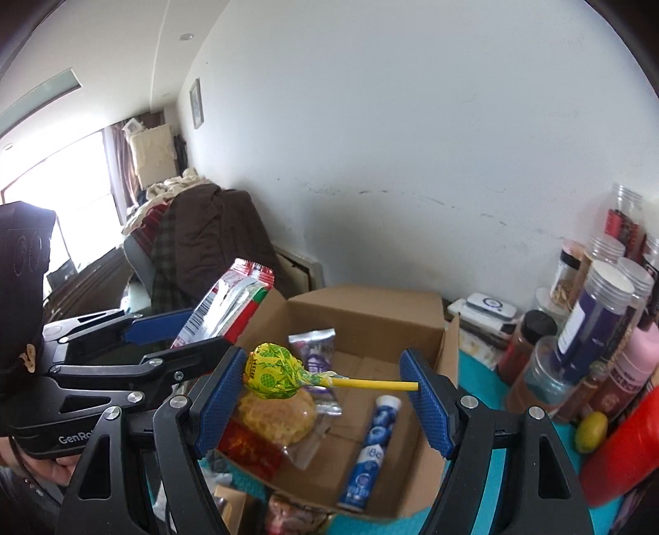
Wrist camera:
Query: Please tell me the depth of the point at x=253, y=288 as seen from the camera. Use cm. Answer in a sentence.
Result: The camera is separated from the point at x=253, y=288 by 14.8 cm.
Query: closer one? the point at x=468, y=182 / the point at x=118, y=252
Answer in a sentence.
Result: Between the point at x=468, y=182 and the point at x=118, y=252, the one closer to the camera is the point at x=468, y=182.
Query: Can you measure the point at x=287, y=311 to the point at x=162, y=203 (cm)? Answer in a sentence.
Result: The direct distance between the point at x=287, y=311 and the point at x=162, y=203 works out to 61.0 cm.
